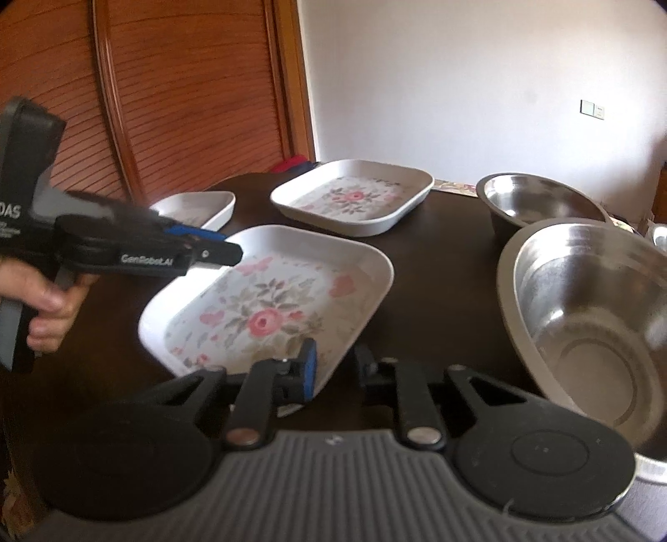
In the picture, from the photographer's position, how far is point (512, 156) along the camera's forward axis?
1586 mm

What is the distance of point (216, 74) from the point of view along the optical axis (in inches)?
31.19

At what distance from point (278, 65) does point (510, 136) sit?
1383mm

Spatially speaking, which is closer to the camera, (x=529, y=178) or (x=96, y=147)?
(x=529, y=178)

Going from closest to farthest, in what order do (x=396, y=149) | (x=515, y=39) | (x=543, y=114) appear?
1. (x=515, y=39)
2. (x=543, y=114)
3. (x=396, y=149)

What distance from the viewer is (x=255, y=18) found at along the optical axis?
815 mm

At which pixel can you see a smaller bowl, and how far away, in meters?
(538, 200), 0.277 meters

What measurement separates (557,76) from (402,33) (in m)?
0.977

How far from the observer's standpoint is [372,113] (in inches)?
73.50

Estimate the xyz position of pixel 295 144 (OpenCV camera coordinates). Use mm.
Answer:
(-196, -562, 1245)

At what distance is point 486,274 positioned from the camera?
0.206 meters

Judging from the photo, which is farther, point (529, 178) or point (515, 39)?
point (515, 39)

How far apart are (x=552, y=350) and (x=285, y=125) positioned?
1.265m

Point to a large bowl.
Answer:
[592, 317]

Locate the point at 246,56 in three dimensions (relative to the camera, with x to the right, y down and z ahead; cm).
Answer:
(-33.9, -78.5, 86.7)

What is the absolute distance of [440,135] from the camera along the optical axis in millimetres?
1748

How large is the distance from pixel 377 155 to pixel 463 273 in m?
2.014

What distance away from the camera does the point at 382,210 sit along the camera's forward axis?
0.298 metres

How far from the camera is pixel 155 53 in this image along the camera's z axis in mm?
570
